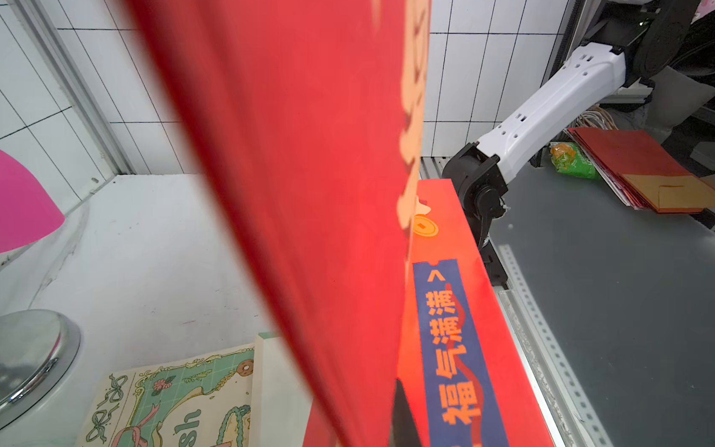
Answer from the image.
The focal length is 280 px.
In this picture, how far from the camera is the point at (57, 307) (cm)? 41.2 cm
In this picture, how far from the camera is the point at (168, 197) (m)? 0.610 m
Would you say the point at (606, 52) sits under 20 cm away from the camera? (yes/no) No
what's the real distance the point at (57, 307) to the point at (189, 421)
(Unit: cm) 27.4 cm
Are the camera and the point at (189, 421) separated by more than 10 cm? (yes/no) Yes
